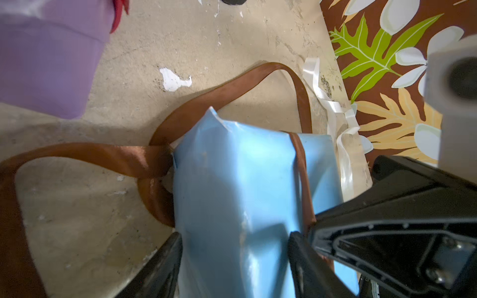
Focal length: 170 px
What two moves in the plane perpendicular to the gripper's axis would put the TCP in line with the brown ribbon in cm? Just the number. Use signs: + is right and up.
-6.7, 2.4

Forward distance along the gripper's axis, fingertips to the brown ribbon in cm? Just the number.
4.1

